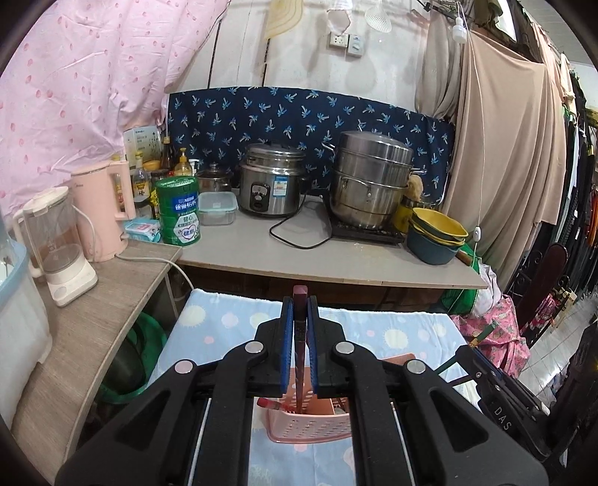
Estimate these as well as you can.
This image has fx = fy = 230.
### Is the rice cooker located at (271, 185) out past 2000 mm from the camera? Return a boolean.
false

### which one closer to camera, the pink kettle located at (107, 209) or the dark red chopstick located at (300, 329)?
the dark red chopstick

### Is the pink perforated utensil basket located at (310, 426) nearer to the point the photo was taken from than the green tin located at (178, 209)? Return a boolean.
true

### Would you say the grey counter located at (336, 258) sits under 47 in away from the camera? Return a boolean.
true

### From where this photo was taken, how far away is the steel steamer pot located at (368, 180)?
70.3 cm

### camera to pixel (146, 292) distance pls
40.3 cm

